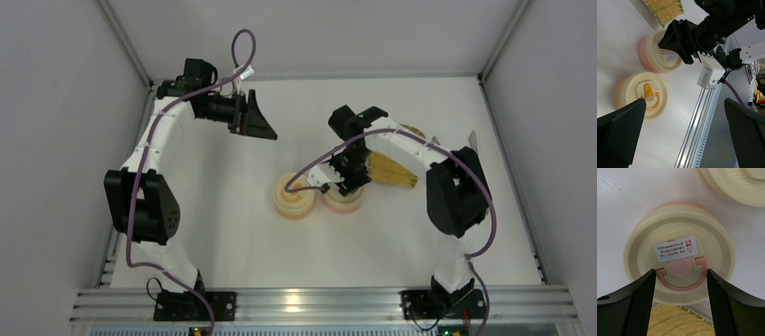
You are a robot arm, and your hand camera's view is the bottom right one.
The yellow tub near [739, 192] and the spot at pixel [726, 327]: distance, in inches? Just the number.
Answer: 3.9
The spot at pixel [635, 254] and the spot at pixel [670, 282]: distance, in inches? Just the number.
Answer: 1.8
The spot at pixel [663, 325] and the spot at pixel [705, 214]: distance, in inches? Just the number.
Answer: 9.2
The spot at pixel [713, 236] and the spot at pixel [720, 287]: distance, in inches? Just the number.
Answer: 2.0
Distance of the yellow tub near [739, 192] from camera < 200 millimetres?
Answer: yes
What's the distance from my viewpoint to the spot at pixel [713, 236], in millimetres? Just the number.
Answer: 128
